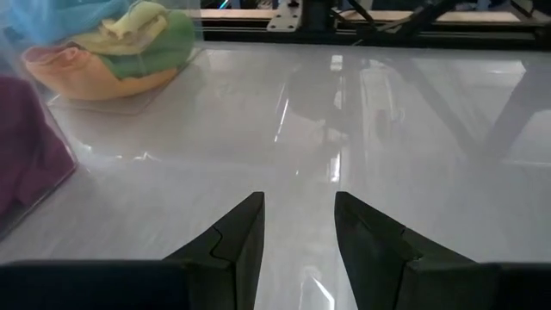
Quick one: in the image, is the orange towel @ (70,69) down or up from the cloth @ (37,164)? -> up
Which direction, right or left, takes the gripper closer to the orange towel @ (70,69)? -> left
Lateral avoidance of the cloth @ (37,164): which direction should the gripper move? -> right
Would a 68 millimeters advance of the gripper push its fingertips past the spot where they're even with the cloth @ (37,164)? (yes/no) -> no
